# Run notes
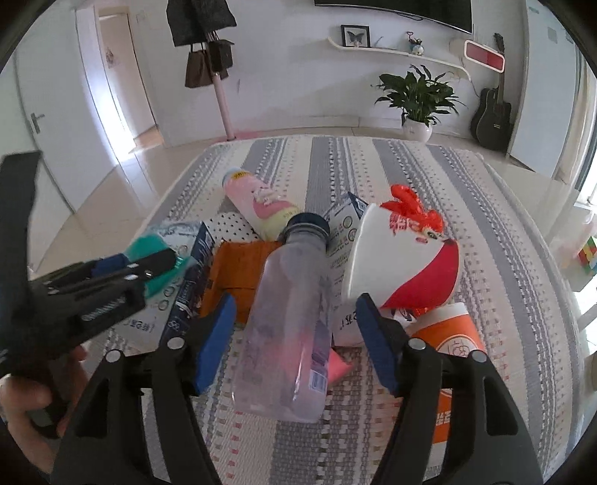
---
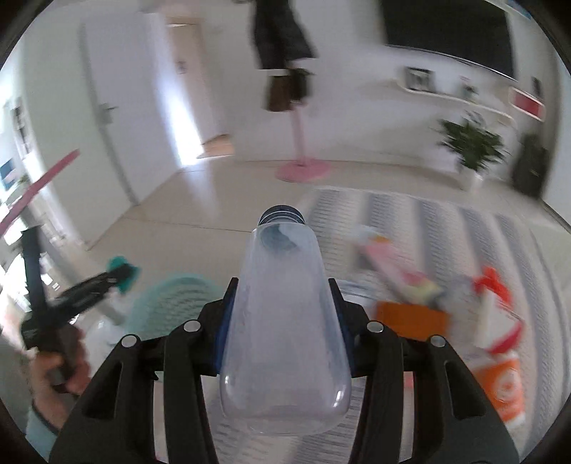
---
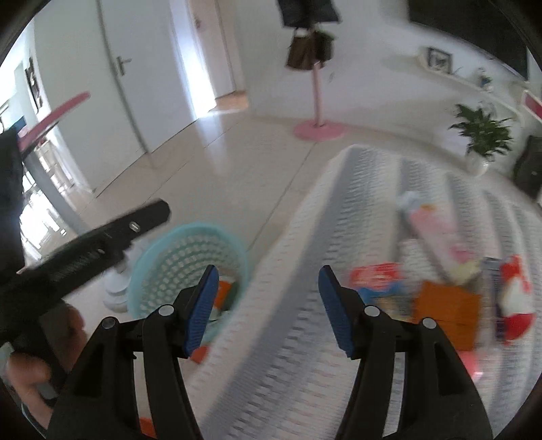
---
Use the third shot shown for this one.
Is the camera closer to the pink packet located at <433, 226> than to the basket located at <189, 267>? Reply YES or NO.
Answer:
YES.
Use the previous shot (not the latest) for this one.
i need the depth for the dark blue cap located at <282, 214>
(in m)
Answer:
Around 0.144 m.
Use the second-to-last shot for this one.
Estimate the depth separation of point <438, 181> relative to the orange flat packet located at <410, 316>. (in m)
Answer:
My estimate is 1.006 m.
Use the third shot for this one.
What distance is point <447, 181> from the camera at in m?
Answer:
About 0.336 m.
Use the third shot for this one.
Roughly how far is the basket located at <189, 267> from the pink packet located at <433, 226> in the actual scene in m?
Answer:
Around 0.534 m.
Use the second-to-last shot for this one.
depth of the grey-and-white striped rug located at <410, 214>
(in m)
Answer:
Looks like 0.427 m.
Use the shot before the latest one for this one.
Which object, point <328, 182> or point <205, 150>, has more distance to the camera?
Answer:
Point <205, 150>, it's more distant.
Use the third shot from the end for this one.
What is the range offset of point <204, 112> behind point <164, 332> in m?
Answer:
The gap is 1.283 m.
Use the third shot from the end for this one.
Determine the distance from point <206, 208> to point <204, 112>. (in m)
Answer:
Somewhere around 1.553 m.
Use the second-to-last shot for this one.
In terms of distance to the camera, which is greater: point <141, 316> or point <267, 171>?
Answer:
That's point <267, 171>.
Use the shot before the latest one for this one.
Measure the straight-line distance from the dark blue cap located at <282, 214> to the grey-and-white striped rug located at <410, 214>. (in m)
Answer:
Approximately 0.397 m.
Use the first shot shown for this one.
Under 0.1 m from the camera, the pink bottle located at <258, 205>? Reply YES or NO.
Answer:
NO.
